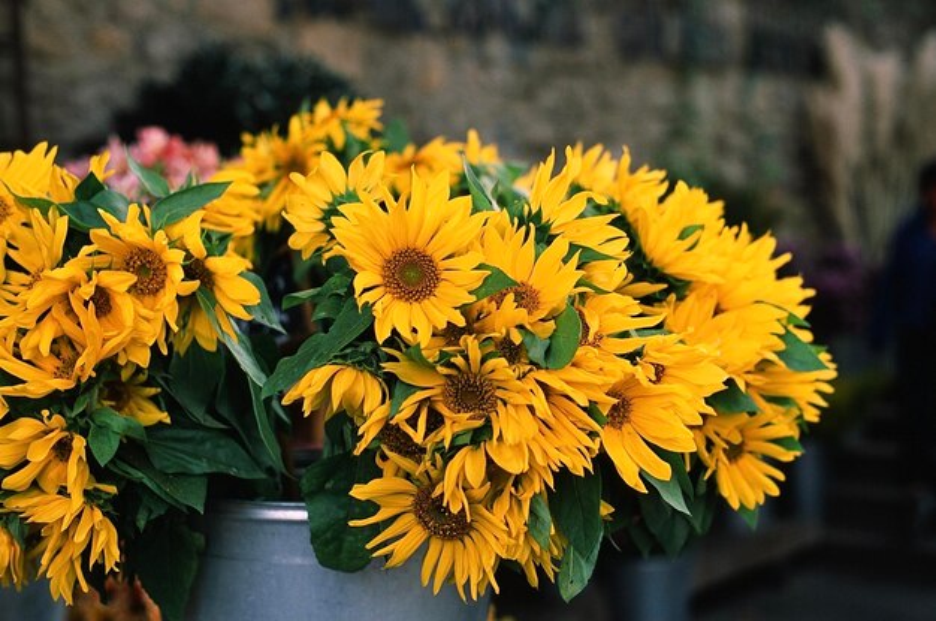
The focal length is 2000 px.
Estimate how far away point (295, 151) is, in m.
1.944
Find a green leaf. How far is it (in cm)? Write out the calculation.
Position in the image: (577, 528)
Opposite edges: (574, 596), (577, 476)
Size in pixels = √((577 - 574)² + (596 - 476)²) = 120 px
Actual size ≈ 9.5 cm
Depth = focal length × actual size / size in pixels = 2000 × 9.5 / 120 = 158.3 cm
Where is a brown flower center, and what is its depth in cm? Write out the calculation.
Position in the image: (411, 276)
Opposite edges: (383, 267), (438, 283)
Size in pixels = √((438 - 383)² + (283 - 267)²) = 57 px
Actual size ≈ 4.5 cm
Depth = focal length × actual size / size in pixels = 2000 × 4.5 / 57 = 157.9 cm
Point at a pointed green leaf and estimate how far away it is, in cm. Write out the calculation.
Position in the image: (320, 347)
Opposite edges: (263, 394), (370, 307)
Size in pixels = √((370 - 263)² + (394 - 307)²) = 138 px
Actual size ≈ 10.7 cm
Depth = focal length × actual size / size in pixels = 2000 × 10.7 / 138 = 155.1 cm
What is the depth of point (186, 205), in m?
1.627
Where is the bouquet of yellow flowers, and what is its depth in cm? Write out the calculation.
Position in the image: (525, 353)
Opposite edges: (229, 169), (799, 443)
Size in pixels = √((799 - 229)² + (443 - 169)²) = 632 px
Actual size ≈ 50.2 cm
Depth = focal length × actual size / size in pixels = 2000 × 50.2 / 632 = 158.9 cm
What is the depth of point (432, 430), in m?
1.562
